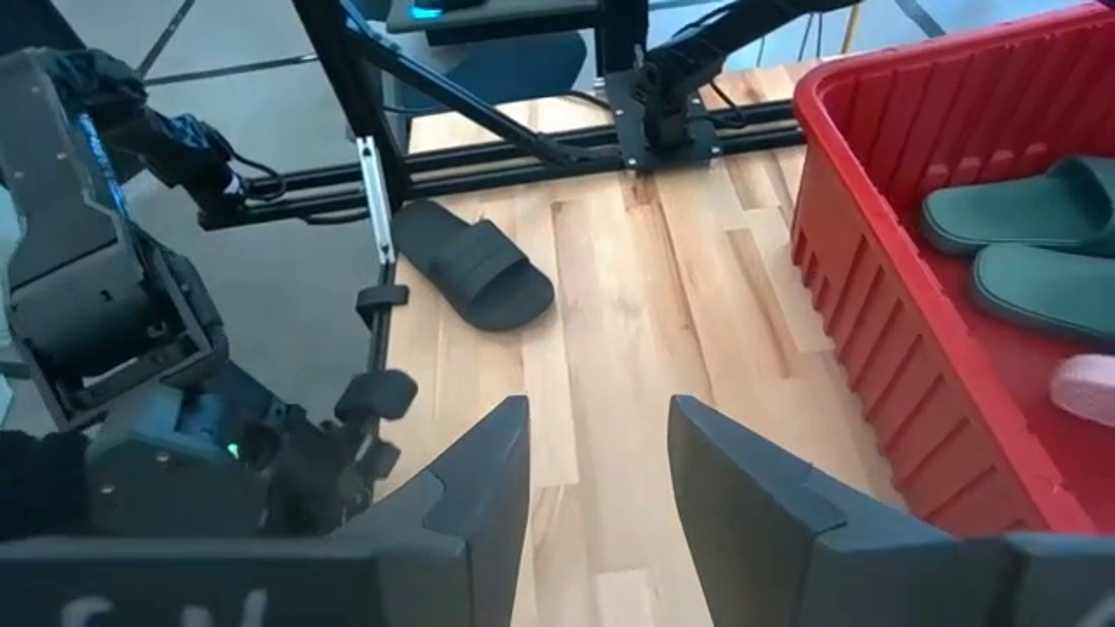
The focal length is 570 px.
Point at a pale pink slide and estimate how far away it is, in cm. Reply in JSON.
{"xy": [1082, 389], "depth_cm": 46.9}
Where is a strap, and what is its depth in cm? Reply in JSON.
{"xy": [481, 253], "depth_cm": 62.8}
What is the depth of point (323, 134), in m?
2.50
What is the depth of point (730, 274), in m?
0.64
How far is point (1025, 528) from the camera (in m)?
0.30
